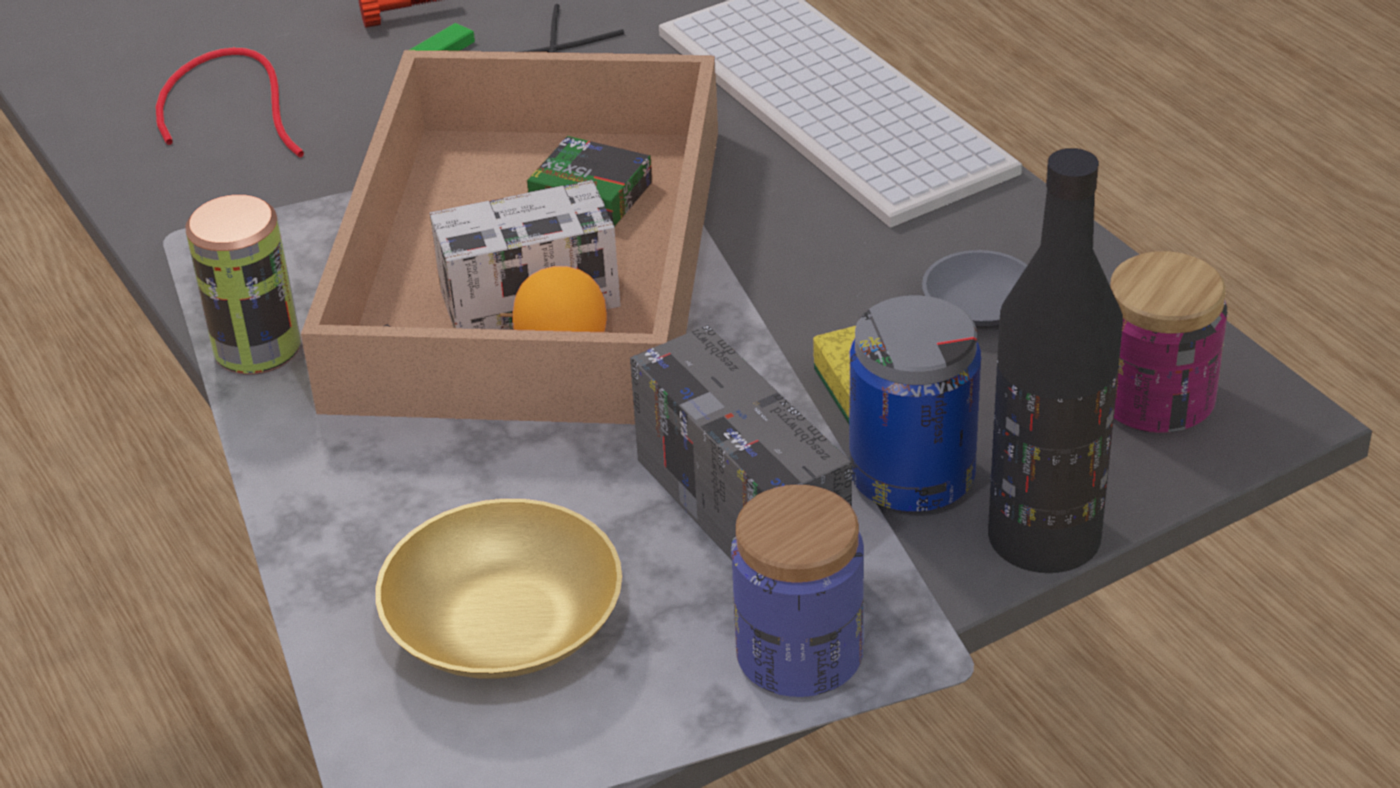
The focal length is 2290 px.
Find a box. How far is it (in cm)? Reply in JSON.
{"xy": [519, 249], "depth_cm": 168.4}
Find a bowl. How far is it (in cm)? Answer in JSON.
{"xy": [499, 587], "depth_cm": 151.4}
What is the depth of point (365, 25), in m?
2.075
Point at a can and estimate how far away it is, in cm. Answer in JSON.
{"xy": [244, 284], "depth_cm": 164.7}
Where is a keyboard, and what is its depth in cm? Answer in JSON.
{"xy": [842, 106], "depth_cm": 192.4}
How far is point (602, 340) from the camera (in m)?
1.598
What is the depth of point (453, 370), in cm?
162.6
